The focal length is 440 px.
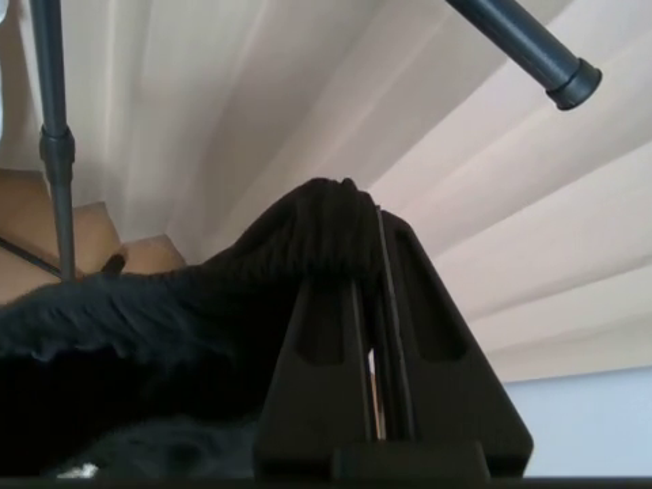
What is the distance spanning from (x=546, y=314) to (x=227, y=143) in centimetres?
67.3

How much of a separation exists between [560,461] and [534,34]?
90.5cm

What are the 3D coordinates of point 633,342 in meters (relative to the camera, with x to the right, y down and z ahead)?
(0.561, 0.180, 0.793)

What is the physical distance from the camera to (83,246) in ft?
3.909

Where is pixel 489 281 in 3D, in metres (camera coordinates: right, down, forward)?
(0.304, 0.070, 0.817)

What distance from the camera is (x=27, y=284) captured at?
3.604ft

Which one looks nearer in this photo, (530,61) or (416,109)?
(530,61)

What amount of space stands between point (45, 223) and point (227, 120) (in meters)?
0.725

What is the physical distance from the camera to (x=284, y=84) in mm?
619

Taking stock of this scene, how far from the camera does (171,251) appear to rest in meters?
1.285

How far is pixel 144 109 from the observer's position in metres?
0.733

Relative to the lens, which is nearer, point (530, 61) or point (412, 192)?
point (530, 61)

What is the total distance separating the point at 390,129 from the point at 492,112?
0.455ft

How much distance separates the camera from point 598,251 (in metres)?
0.654

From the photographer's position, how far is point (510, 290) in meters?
0.812

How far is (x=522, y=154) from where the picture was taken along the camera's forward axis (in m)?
0.562

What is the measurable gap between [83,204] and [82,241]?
0.328ft

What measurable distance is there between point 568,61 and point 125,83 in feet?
2.283

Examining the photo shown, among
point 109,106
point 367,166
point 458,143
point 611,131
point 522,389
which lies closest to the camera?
point 611,131

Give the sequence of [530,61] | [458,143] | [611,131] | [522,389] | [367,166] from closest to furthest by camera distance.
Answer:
[530,61]
[611,131]
[458,143]
[367,166]
[522,389]

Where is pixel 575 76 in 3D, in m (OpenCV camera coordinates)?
(0.124, -0.083, 0.218)

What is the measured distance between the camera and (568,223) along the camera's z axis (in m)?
0.630

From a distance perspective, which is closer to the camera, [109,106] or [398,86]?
[398,86]
